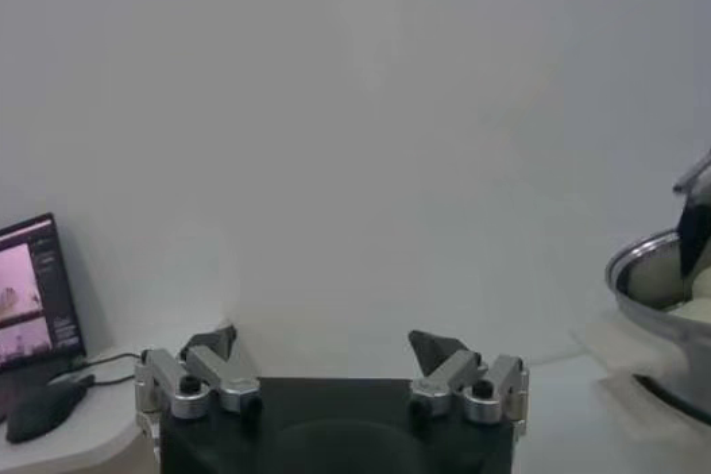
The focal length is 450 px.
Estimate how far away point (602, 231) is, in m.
0.639
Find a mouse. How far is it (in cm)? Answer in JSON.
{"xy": [42, 411], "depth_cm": 49.6}
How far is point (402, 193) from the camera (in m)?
0.678
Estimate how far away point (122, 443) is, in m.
0.430
